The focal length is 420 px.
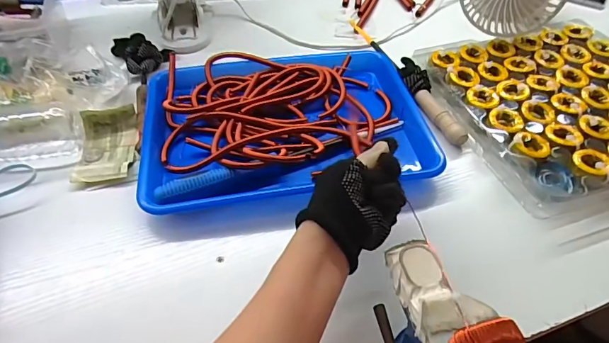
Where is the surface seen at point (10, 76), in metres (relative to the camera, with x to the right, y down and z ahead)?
(-0.353, -0.114, 0.509)

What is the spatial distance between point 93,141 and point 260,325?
373 millimetres

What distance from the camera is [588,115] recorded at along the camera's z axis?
0.501 metres

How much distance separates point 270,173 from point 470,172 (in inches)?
9.16

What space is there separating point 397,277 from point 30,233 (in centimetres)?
37.0

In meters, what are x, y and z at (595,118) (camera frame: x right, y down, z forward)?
(0.342, -0.062, 0.497)

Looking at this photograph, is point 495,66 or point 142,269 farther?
point 495,66

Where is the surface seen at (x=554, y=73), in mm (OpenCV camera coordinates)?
(333, -131, 565)

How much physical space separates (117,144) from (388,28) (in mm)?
464

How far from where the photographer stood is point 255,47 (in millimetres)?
692

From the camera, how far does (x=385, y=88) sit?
1.908ft

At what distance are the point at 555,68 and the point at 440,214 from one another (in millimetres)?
275

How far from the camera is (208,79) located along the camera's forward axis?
0.579 m

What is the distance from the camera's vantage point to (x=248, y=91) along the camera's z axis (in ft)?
1.798

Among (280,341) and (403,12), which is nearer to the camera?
(280,341)

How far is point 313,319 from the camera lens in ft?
1.003

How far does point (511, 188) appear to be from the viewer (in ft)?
1.548

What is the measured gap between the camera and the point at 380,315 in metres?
0.337

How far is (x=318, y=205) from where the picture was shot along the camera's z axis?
35.5 centimetres

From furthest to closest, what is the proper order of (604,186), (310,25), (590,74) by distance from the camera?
(310,25), (590,74), (604,186)

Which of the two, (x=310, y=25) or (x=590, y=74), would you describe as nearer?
(x=590, y=74)

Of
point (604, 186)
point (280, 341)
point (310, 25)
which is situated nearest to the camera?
point (280, 341)

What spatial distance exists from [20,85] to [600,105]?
711 mm
